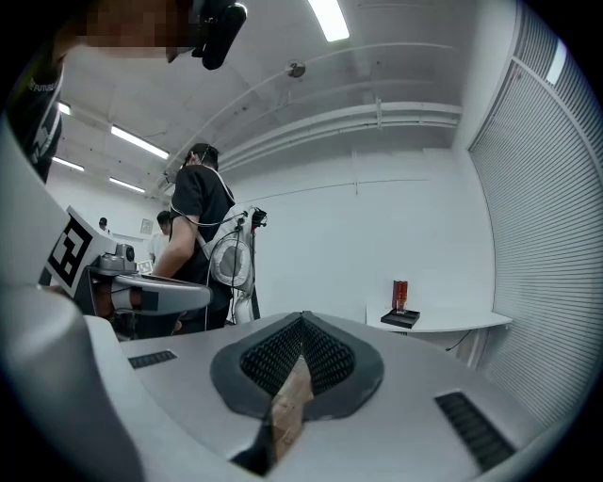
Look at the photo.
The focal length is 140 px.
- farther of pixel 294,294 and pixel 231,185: Pixel 231,185
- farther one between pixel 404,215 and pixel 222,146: Pixel 222,146
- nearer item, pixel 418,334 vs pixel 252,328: Pixel 252,328
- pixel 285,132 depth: 1.51 m
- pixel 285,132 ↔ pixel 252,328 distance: 2.01 m
